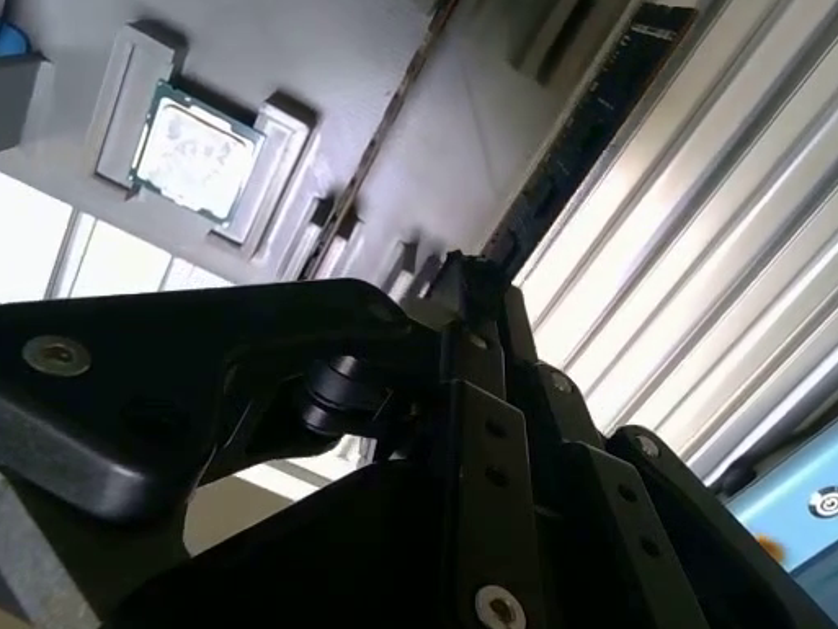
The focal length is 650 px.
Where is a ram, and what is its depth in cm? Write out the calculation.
Position in the image: (590, 123)
Opposite edges: (496, 261), (671, 7)
Size in the image = √((671 − 496)² + (261 − 7)²) = 308 px
Physical size ≈ 6.8 cm
Depth = focal length × physical size ÷ size in the image = 650 × 6.8 ÷ 308 = 14.4 cm
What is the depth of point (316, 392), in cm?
10.3
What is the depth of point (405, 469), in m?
0.089
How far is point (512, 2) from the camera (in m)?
0.209
